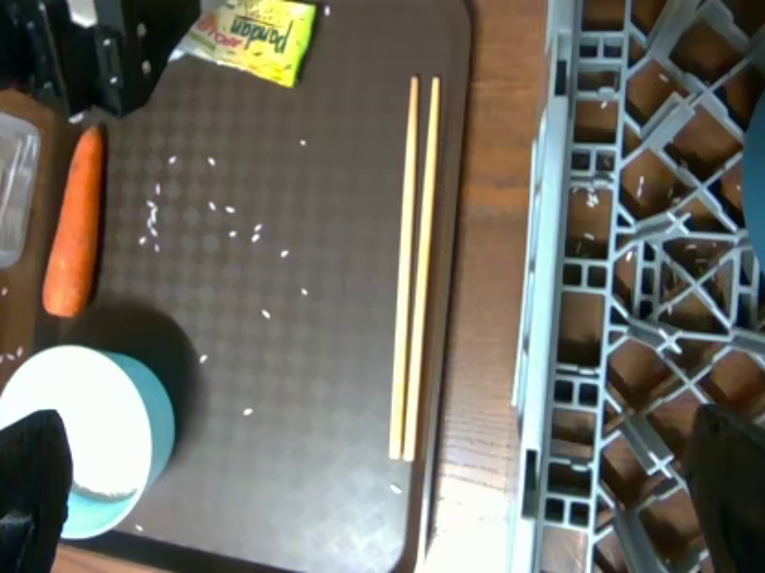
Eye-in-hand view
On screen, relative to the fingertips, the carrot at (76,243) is higher.
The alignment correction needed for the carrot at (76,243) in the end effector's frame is 216 millimeters to the left and 104 millimeters down.
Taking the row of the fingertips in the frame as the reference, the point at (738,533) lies below it.
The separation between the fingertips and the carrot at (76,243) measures 386 millimeters.
